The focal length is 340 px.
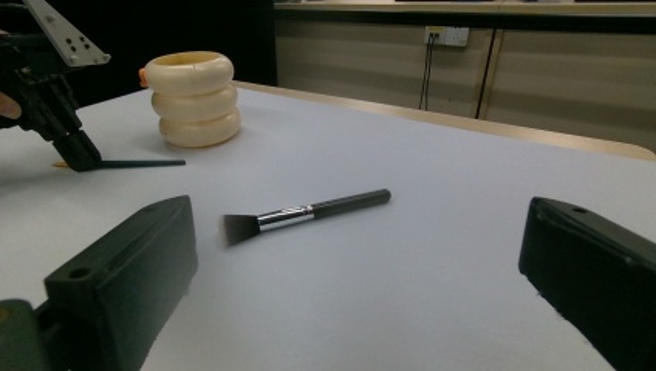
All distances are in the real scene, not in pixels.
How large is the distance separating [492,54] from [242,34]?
0.99 meters

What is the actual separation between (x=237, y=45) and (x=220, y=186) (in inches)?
44.51

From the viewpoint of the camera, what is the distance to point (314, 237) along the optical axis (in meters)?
0.27

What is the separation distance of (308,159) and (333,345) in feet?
0.74

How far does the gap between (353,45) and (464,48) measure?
0.49 meters

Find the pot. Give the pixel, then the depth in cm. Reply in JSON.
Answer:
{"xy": [192, 96], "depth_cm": 37.7}

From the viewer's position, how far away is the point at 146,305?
0.07 metres

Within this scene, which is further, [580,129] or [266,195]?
[580,129]

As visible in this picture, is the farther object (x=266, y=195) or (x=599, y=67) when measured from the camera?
(x=599, y=67)

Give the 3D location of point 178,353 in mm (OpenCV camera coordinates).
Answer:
(-83, 94, 187)

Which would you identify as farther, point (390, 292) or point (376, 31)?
point (376, 31)

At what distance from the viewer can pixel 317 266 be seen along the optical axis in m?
0.24

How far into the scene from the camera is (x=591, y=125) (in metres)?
1.28

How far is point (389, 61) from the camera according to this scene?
1.51 metres

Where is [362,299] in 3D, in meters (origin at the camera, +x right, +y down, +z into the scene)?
(0.023, 0.073, 0.214)

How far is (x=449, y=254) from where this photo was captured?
0.24 meters

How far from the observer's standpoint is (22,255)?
0.852 feet

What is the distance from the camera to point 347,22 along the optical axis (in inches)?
47.92
